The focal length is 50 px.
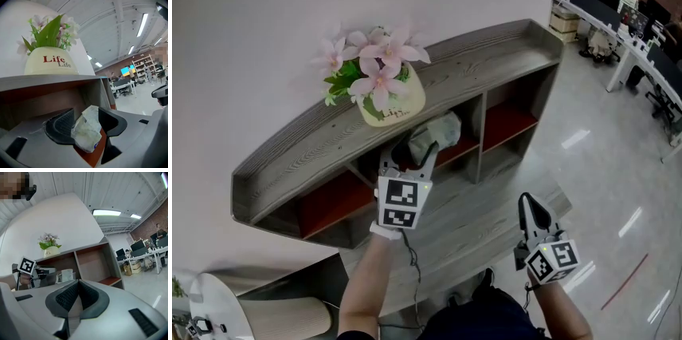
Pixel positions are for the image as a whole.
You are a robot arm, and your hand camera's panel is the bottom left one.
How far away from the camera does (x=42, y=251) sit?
41.6 cm

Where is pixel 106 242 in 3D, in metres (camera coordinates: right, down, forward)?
(0.164, -0.097, 0.361)

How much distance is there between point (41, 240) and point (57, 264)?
0.23 meters

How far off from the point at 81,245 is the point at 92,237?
0.14 meters

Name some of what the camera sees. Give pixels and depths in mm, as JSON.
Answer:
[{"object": "pack", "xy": [66, 275], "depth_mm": 312}]

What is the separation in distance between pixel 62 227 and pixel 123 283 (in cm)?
75.1

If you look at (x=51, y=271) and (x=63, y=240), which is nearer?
(x=51, y=271)

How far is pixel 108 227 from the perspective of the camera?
275.6 cm

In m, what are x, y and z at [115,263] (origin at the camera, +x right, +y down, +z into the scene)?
(0.223, 0.050, 0.348)

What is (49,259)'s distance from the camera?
31.1 cm

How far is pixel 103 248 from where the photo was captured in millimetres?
442

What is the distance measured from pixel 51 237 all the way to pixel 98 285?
40.4 centimetres

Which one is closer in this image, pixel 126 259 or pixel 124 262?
pixel 126 259

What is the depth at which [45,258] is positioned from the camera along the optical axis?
0.29 metres

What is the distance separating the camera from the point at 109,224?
2512 millimetres

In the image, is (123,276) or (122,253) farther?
(122,253)

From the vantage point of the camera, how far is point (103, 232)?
3446 mm

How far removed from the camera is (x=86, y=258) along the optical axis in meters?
0.45
